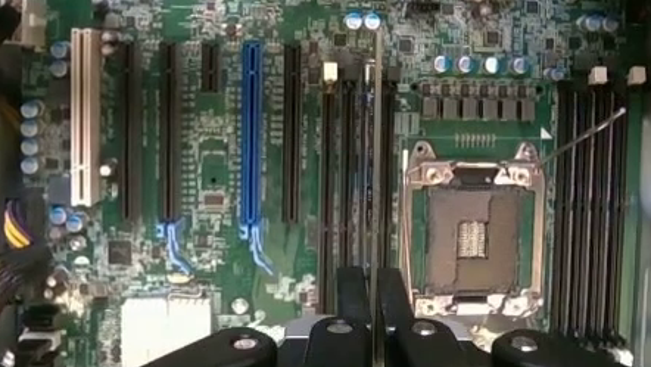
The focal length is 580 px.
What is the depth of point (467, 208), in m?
0.302
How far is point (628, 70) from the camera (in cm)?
30.3
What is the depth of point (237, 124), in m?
0.296
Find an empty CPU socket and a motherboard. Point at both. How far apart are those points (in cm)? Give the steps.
Empty CPU socket: at (473, 238), depth ≈ 30.3 cm
Motherboard: at (209, 193), depth ≈ 29.6 cm
Gap across the image ≈ 13.9 cm
Depth gap = 30.3 - 29.6 = 0.7 cm
Straight-line distance = √(gap across the image² + depth gap²) = √(13.9² + 0.7²) = 13.9 cm
